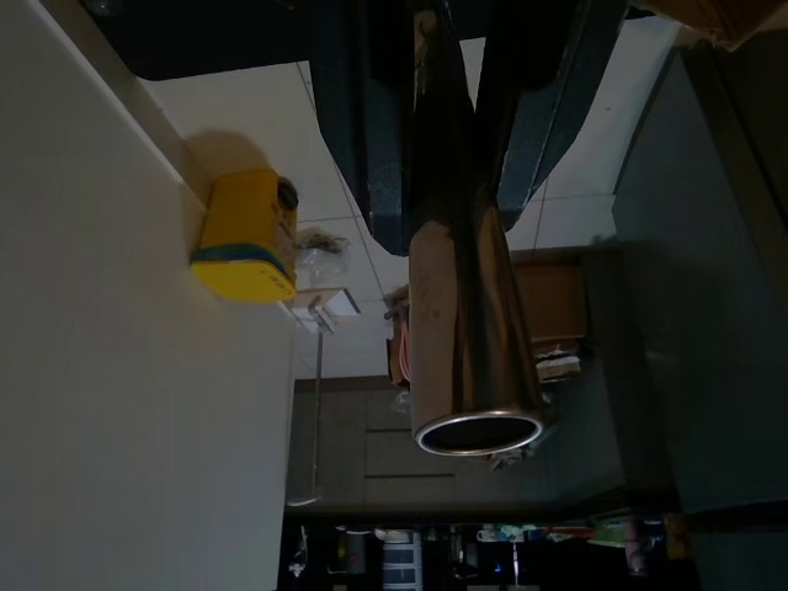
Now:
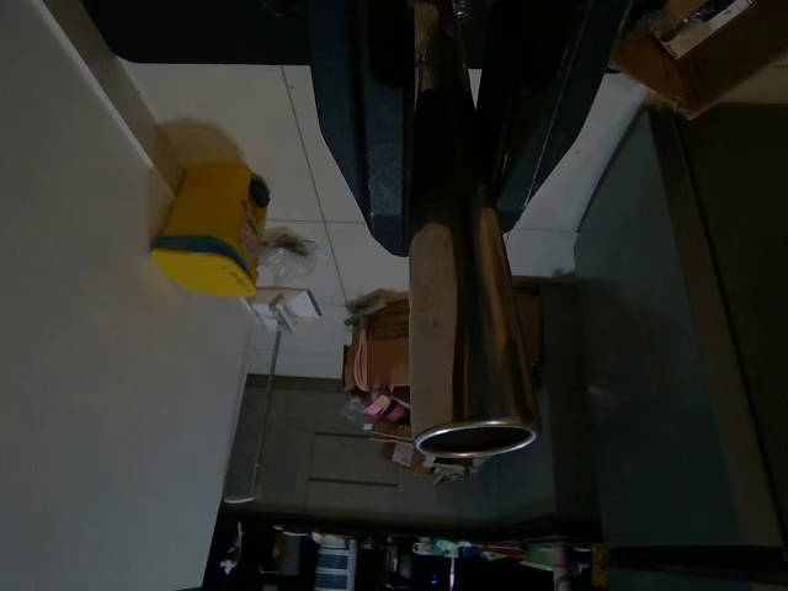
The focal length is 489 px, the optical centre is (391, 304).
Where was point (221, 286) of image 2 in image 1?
[261, 291]
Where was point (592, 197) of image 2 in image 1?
[627, 155]
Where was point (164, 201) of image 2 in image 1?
[197, 214]
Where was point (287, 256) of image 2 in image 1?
[321, 256]
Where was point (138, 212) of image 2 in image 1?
[174, 227]
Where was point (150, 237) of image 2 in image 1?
[188, 250]
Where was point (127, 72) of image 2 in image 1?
[148, 91]
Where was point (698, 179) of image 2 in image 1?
[745, 116]
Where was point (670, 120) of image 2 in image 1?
[706, 59]
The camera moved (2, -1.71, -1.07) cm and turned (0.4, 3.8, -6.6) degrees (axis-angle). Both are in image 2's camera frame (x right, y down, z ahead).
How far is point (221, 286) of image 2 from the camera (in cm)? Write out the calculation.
In image 1: (261, 291)
Lens distortion: small
With the camera's turn undone = (261, 291) rotated by (-0.4, -3.8, 6.6) degrees = (228, 277)
Disparity in y = 277 - 286 = -9 px, too small to triangulate
Estimated depth ≈ 106.4 cm
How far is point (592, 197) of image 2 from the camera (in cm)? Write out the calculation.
In image 1: (627, 155)
Lens distortion: small
With the camera's turn undone = (627, 155) rotated by (-0.4, -3.8, 6.6) degrees = (603, 188)
Disparity in x = 603 - 592 = 11 px
Pixels from centre = 603 - 391 = 212 px
Depth = (focal length * move right - pixels from centre * move ahead) / disparity = (489 * 2 - 212 * (-1.07)) / 11 = (978 - (-226.84)) / 11 = 1204.84 / 11 = 109.5 cm
